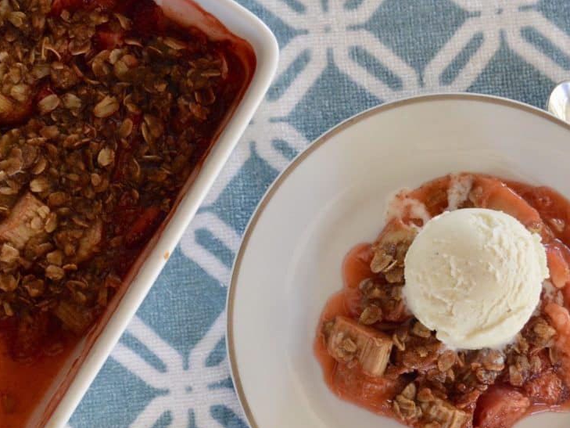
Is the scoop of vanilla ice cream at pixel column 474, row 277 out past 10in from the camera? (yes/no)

yes

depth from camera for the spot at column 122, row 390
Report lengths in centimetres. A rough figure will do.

42cm

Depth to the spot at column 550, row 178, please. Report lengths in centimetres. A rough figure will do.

41cm

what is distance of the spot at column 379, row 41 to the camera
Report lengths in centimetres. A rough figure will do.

42cm

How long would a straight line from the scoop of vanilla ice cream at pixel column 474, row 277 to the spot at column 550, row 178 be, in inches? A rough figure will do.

2in

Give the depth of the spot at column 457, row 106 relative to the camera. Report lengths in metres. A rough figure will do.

0.40m

